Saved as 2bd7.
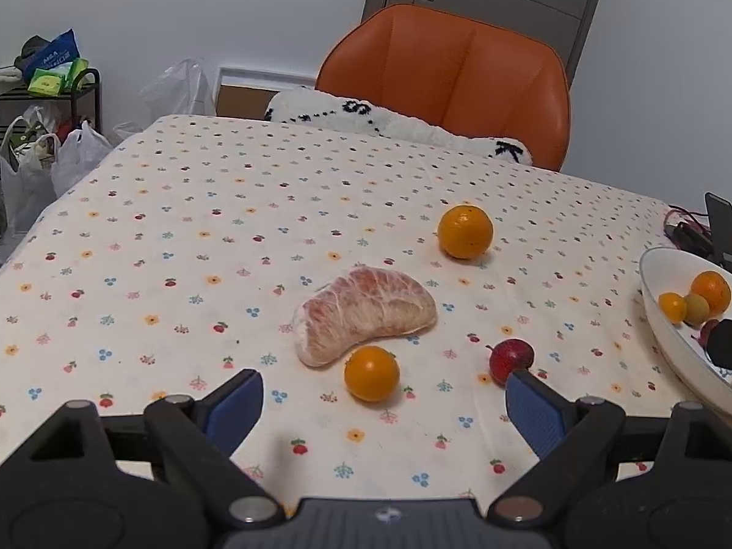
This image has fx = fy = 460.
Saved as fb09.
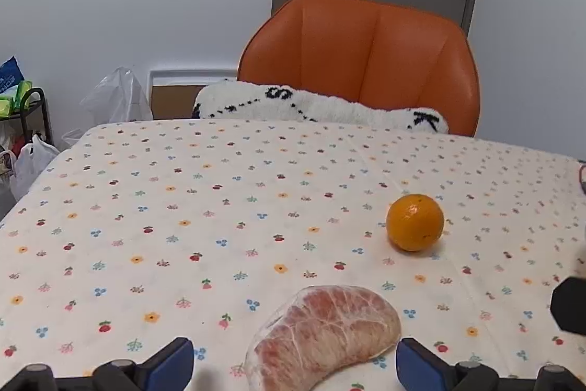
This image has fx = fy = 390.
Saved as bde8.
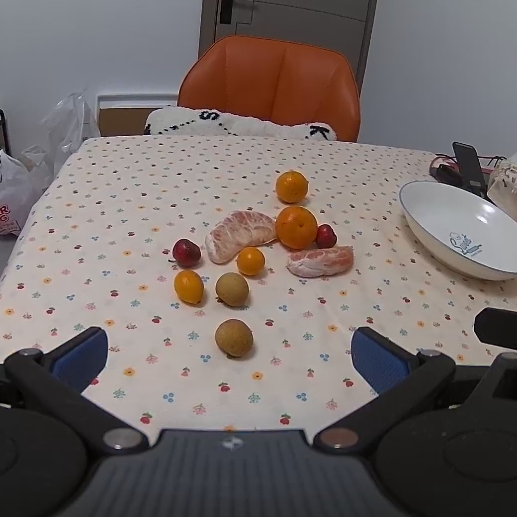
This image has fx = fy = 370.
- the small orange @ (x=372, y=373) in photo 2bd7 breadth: 1.0 inches
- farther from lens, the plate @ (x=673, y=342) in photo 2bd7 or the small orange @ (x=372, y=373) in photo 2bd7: the plate
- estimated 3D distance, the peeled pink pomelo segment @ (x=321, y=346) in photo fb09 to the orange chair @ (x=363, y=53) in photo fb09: 28.2 inches
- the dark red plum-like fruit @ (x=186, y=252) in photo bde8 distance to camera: 12.9 inches
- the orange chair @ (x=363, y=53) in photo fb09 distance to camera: 28.3 inches
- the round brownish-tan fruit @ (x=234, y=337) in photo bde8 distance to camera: 9.9 inches
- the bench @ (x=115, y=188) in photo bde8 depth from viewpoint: 17.5 inches
